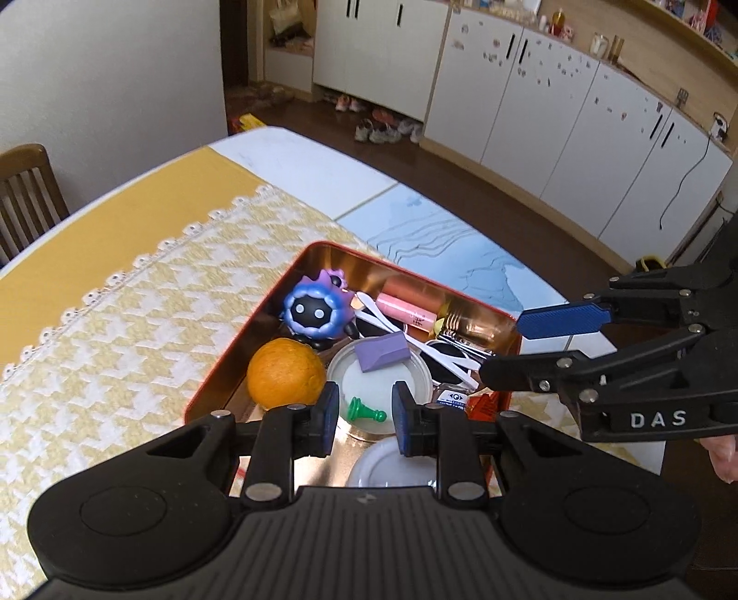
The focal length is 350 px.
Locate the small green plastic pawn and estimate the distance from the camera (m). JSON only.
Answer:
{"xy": [357, 408], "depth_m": 0.223}

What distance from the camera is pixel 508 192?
1.80 m

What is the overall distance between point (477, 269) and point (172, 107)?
1141 millimetres

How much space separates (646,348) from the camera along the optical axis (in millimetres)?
98

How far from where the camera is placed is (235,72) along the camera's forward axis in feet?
7.54

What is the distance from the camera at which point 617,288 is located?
0.528 ft

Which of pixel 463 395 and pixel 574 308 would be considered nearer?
pixel 574 308

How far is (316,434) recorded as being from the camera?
101 mm

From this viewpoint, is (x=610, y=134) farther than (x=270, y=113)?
No

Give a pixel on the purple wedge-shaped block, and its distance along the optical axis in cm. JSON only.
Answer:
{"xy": [382, 353], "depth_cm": 24.3}

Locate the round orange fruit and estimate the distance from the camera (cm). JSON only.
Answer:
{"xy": [286, 374], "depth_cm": 20.8}

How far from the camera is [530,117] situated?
143.4 cm

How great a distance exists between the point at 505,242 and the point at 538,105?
2.479 ft

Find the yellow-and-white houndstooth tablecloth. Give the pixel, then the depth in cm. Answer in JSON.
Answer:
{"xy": [115, 350], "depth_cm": 25.4}

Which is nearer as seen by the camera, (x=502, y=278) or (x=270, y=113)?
(x=502, y=278)

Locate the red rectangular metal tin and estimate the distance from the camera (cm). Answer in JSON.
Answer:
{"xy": [265, 314], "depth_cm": 24.1}

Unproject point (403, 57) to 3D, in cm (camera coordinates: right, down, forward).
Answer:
(22.6, -148.1, 164.2)

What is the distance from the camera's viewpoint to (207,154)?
44.5cm

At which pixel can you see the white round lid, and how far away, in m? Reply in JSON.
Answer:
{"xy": [382, 383], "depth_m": 0.243}

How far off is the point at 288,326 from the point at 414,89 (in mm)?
2031

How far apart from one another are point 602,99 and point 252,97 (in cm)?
241.1

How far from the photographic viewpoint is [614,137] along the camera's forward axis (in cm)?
119.0

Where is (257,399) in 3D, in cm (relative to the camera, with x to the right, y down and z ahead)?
(-7.0, 5.9, 21.1)
